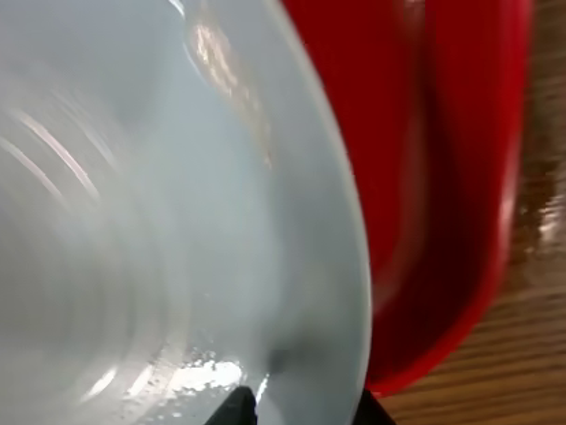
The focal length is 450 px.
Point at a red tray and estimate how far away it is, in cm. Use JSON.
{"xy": [439, 200], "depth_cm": 9.1}
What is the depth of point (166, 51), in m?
0.081
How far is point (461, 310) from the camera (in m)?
0.093
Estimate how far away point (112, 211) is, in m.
0.096
